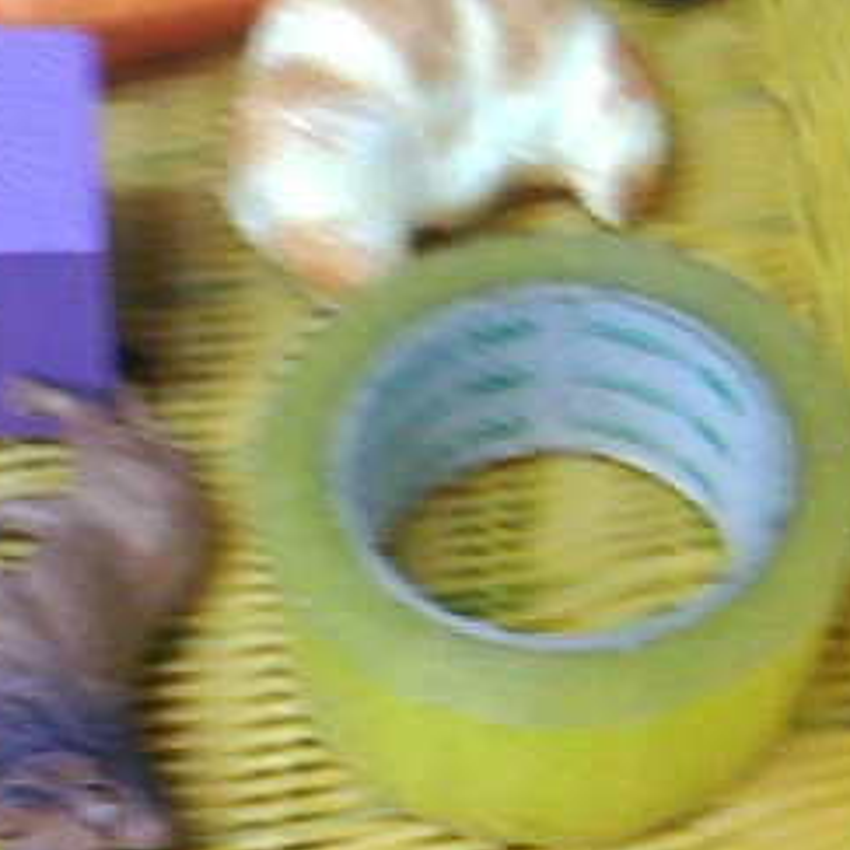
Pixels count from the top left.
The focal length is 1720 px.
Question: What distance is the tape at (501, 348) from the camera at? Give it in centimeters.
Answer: Looks like 34.2 centimeters.

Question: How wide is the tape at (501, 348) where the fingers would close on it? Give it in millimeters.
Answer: The tape at (501, 348): about 108 millimeters.

